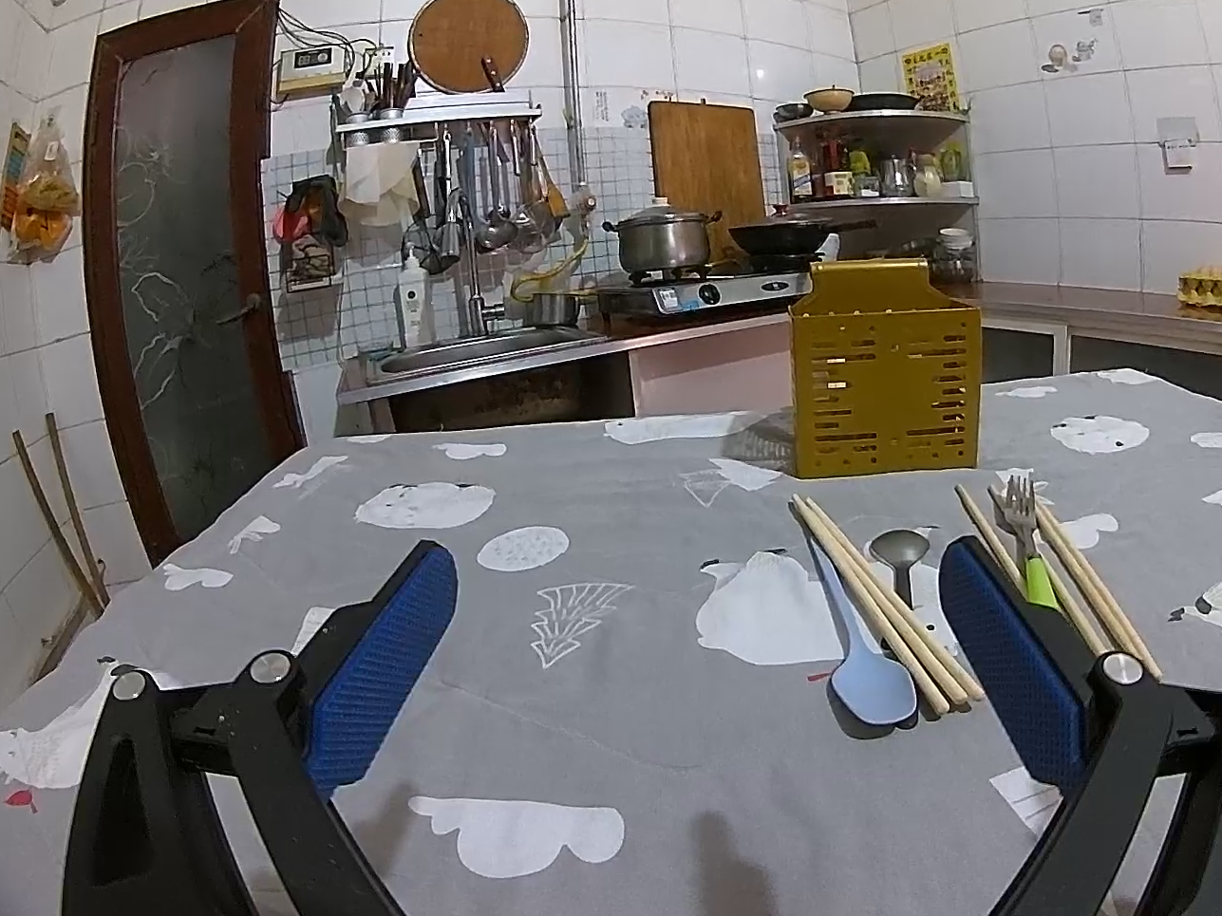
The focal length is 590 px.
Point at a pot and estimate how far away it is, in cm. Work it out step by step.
Location: (662, 243)
Endpoints: (618, 255), (708, 230)
Apparent size = sqrt((708 - 618)^2 + (255 - 230)^2) = 93 px
Physical size ≈ 24.7 cm
Distance = focal length * physical size / apparent size = 590 * 24.7 / 93 = 156.7 cm
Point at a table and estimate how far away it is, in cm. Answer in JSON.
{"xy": [600, 727], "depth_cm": 21.0}
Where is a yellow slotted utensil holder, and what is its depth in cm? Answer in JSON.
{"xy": [887, 383], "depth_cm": 43.7}
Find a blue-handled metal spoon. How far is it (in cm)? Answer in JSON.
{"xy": [871, 680], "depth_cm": 22.3}
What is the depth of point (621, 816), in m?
0.164
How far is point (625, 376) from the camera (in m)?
1.295
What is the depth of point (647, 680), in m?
0.240
